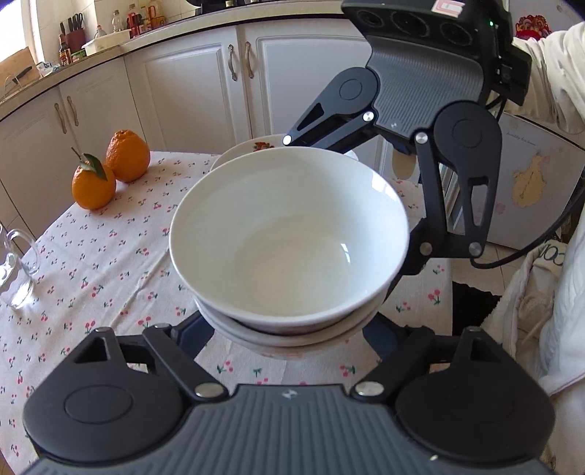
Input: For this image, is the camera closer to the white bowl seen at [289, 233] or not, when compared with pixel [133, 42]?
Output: Yes.
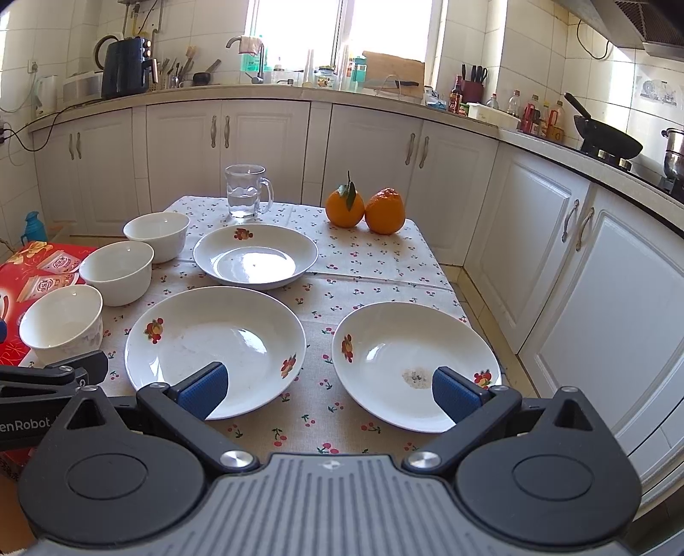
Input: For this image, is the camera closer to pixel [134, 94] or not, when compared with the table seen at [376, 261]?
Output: No.
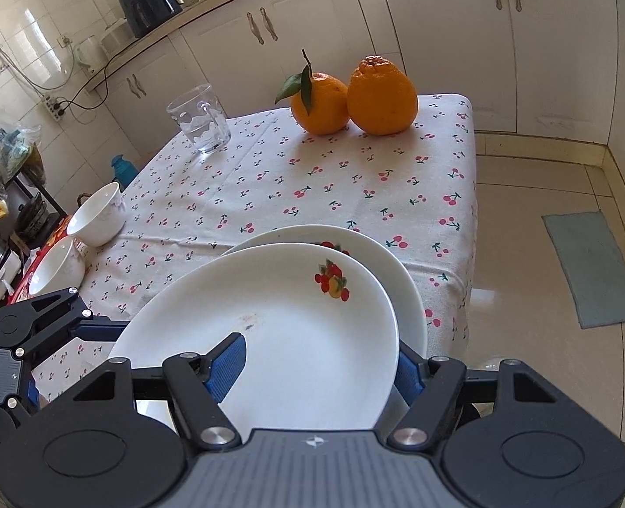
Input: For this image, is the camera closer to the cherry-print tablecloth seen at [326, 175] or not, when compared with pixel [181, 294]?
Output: No.
